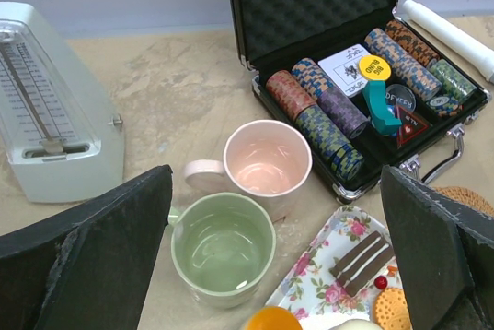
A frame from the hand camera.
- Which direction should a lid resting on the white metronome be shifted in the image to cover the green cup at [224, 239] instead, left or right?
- Right.
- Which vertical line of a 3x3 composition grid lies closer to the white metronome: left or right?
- Left.
